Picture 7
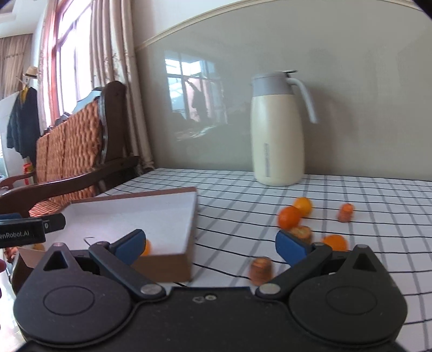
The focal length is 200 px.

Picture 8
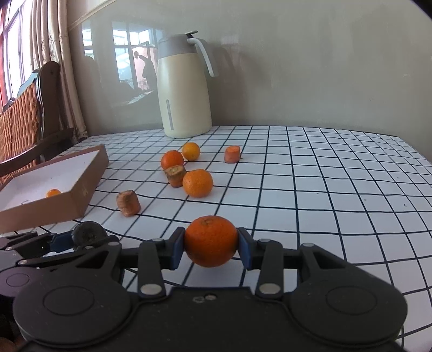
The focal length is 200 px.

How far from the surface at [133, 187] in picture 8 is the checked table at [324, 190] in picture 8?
293 mm
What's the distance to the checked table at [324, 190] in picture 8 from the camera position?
247 mm
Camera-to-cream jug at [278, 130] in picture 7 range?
426 mm
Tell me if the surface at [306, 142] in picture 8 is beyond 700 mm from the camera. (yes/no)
no
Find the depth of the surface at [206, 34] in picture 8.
467 mm
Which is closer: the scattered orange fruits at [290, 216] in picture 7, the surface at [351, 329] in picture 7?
the surface at [351, 329] in picture 7
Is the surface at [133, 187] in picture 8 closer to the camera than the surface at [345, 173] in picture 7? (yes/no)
yes
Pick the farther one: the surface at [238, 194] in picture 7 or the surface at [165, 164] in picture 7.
the surface at [165, 164] in picture 7
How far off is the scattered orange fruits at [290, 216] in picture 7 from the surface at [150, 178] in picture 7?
512 mm
